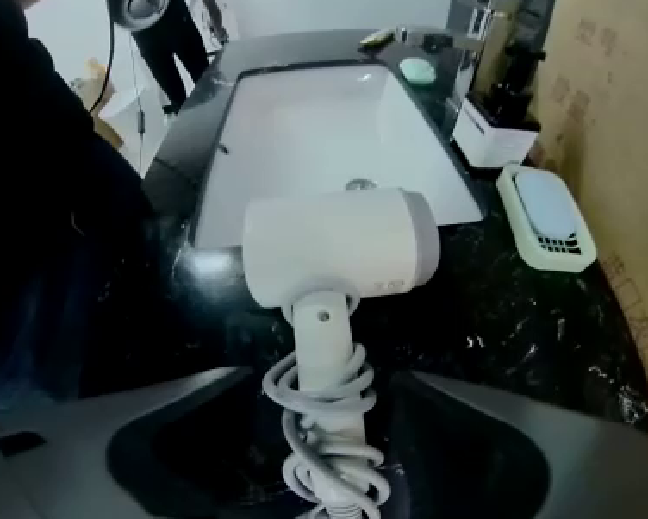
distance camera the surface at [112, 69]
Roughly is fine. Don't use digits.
One hundred twenty-seven centimetres
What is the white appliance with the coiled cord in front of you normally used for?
Drying hair
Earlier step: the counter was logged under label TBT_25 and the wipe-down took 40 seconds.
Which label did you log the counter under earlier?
The counter was logged under label TBT_25.
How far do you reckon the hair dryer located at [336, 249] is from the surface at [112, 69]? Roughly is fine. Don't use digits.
Two hundred twenty-nine centimetres
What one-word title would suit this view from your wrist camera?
Washstand
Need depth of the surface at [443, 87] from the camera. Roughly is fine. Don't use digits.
Thirty-five centimetres
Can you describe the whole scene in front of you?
A white hair dryer with its cord wrapped around the handle is held over a dark, speckled countertop, close to your gripper. Behind it is a white rectangular sink with a faucet, and a soap dish sits to the right. People in dark clothing are partly visible at the upper left.
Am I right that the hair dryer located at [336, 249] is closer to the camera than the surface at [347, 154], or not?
Yes
